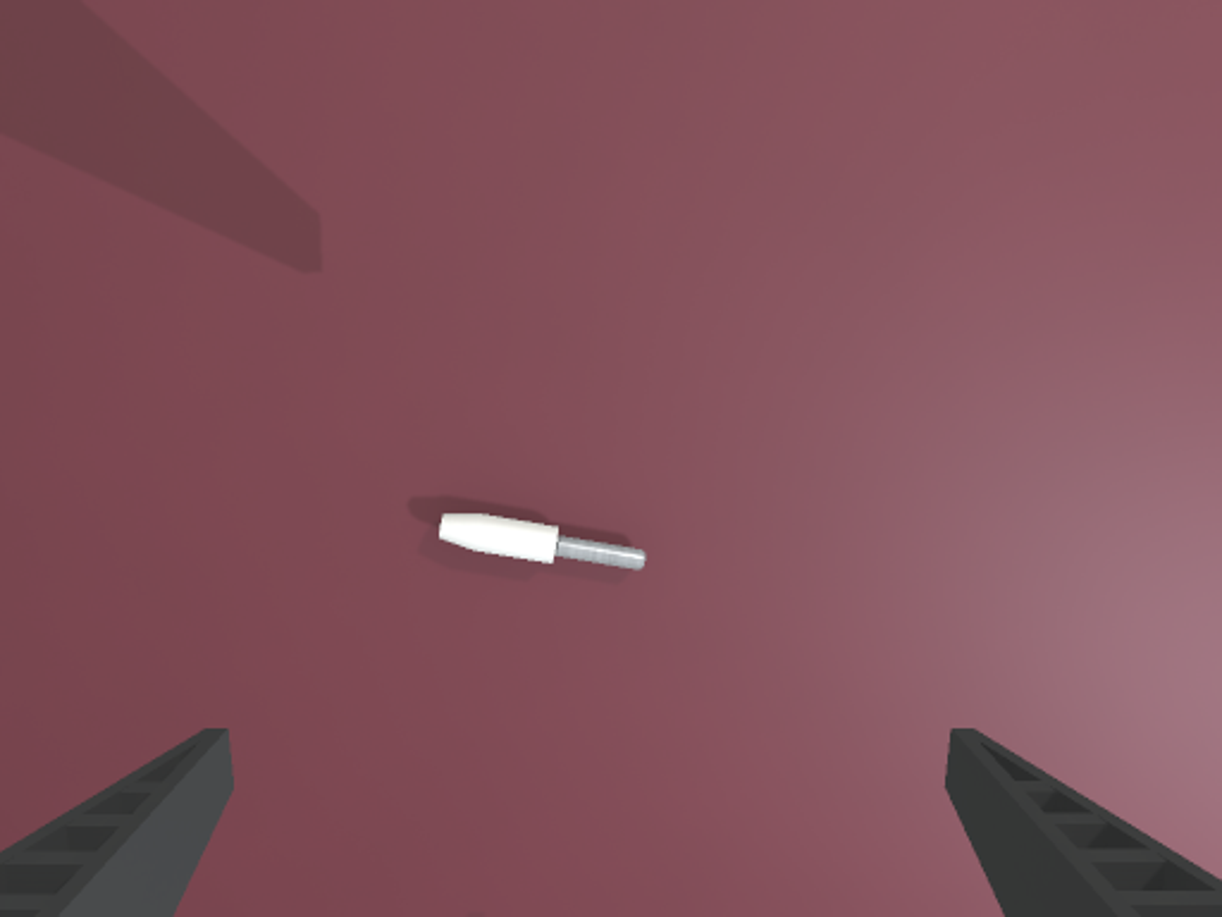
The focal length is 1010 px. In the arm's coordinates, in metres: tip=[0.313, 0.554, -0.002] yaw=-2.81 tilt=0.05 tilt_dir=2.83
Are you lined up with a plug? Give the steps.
Plug: at (531, 540)
Where the gripper would land: (578, 540)
Offset right in the image: about -0.010 m
Offset up in the image: about 0.001 m
Image right, in the arm's axes = (cos(yaw), sin(yaw)) = (cos(-2.81), sin(-2.81)) = (-0.946, -0.326)
Image up, in the arm's axes = (-sin(yaw), cos(yaw)) = (0.326, -0.946)
Move = offset right * image right + offset up * image up = -0.010 * (-0.946, -0.326) + 0.001 * (0.326, -0.946) = (0.010, 0.002) m
Goal = tip + move = (0.313, 0.554) + (0.010, 0.002) = (0.323, 0.556) m
Length of the move = sqrt(0.010^2 + 0.002^2) = 0.010 m
Lined up (within 0.02 m)? 0.010 < 0.02, so yes
